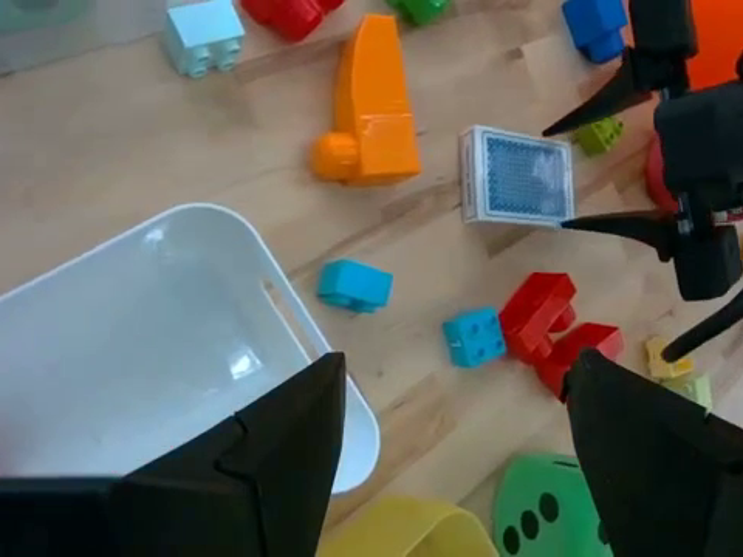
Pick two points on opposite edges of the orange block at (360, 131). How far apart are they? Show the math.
Real span ≈ 8.7 cm
Edge pixels: (350, 36), (366, 184)
Span in pixels = √((366 - 350)² + (184 - 36)²) = 149 px
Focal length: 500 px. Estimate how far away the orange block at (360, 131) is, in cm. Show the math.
Distance = focal length · real span / span in pixels = 500 · 8.7 / 149 = 29.2 cm
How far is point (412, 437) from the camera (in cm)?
32.2
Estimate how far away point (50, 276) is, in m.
0.167
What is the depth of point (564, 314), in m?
0.358
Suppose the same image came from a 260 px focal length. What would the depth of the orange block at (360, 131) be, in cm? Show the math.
Distance = focal length · real span / span in pixels = 260 · 8.7 / 149 = 15.2 cm
